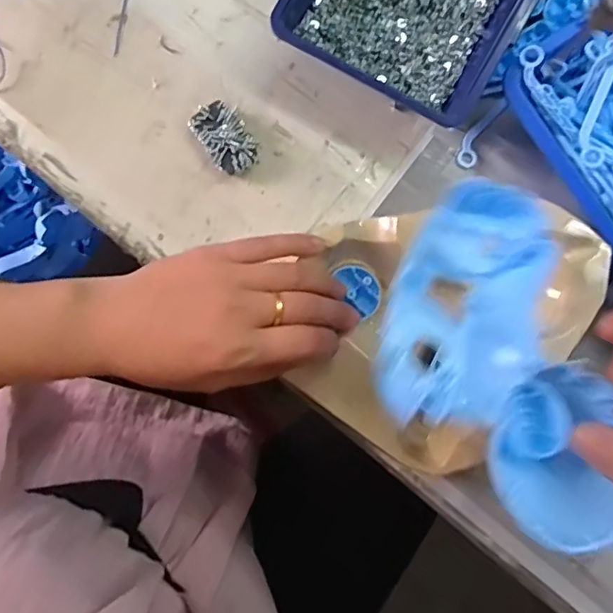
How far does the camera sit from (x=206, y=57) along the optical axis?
36.8 cm

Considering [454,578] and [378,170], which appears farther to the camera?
[454,578]

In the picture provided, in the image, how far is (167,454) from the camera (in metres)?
0.451

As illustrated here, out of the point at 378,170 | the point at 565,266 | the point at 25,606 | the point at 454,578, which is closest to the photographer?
the point at 25,606

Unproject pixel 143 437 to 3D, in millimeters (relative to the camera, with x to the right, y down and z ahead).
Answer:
(-135, 98, 465)

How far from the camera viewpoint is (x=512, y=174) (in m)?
0.393

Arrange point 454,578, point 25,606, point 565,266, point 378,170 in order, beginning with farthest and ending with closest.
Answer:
point 454,578, point 378,170, point 565,266, point 25,606

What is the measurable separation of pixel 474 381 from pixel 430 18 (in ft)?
0.822

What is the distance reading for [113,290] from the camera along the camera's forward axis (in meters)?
0.300

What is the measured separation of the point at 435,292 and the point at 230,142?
173 mm

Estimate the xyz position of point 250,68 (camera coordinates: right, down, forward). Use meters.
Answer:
(-0.043, -0.180, 0.370)

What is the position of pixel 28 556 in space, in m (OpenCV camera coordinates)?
(-0.117, 0.099, 0.247)

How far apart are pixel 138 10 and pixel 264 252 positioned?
225 millimetres

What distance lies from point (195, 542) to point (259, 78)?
1.105 feet

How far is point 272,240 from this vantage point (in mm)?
309

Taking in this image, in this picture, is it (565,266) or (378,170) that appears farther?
(378,170)

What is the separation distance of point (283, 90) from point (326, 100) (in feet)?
0.108

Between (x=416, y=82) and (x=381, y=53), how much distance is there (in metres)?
0.032

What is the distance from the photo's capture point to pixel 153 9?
0.363 meters

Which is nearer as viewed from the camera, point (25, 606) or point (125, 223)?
point (25, 606)

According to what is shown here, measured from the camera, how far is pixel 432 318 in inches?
10.74

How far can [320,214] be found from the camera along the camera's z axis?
0.374m

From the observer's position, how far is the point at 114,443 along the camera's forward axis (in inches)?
17.64
